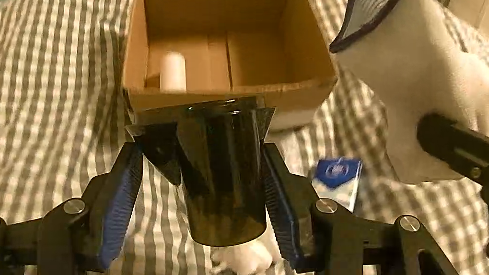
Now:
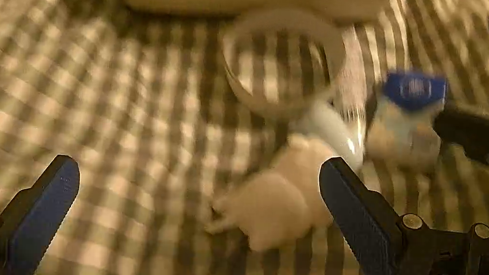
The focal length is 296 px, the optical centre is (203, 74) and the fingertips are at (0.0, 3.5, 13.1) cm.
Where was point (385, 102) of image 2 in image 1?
[316, 181]
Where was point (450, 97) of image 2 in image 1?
[363, 172]
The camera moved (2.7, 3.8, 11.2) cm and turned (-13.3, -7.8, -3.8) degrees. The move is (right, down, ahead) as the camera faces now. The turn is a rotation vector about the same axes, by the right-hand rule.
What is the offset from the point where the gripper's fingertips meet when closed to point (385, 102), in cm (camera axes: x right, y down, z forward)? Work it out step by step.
Same point in image 1: (316, 181)
Lens distortion: too large to triangulate
Depth ≈ 18.1 cm
Right of the camera ≈ 12.9 cm
Down from the camera ≈ 2.0 cm
From the fingertips = (right, down, depth) - fingertips = (12.9, 2.0, 18.1) - (0.0, 3.5, 13.1) = (12.9, -1.5, 5.0) cm
Between the fingers? no
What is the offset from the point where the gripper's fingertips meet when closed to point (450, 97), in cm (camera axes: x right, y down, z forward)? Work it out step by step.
Same point in image 1: (363, 172)
Lens distortion: too large to triangulate
Depth ≈ 17.2 cm
Right of the camera ≈ 19.5 cm
Down from the camera ≈ 1.9 cm
From the fingertips = (right, down, depth) - fingertips = (19.5, 1.9, 17.2) - (0.0, 3.5, 13.1) = (19.5, -1.6, 4.1) cm
Between the fingers? no
